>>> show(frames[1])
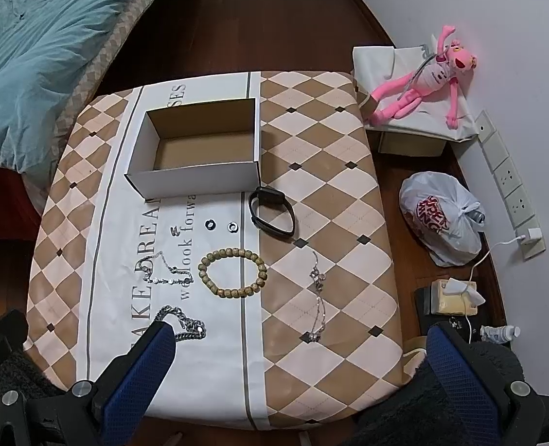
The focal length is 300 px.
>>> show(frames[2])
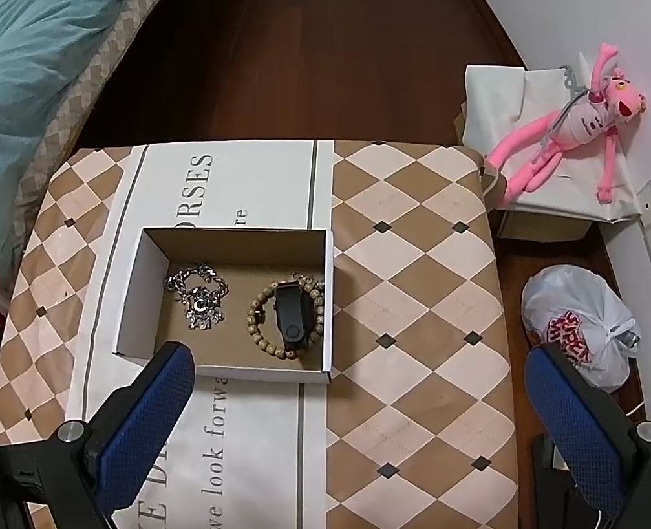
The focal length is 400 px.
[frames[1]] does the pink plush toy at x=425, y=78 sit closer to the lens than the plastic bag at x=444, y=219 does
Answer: No
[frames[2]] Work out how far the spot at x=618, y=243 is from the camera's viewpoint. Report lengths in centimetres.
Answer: 72.6 cm
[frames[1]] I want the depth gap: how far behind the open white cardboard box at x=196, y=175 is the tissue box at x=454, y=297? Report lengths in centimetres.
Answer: 30.2 cm
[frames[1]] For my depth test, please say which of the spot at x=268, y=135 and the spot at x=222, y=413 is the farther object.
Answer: The spot at x=268, y=135
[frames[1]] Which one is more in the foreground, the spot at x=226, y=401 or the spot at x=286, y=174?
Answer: The spot at x=226, y=401
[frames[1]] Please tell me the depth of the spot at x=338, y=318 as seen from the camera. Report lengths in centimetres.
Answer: 34.8 cm
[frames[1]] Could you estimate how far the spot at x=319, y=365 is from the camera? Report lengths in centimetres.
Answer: 32.5 cm
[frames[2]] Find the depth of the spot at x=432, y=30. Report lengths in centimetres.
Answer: 129.7 cm
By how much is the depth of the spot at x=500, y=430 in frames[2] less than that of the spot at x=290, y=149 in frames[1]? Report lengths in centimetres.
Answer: 13.4 cm
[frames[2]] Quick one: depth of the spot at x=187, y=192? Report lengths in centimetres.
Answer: 44.5 cm
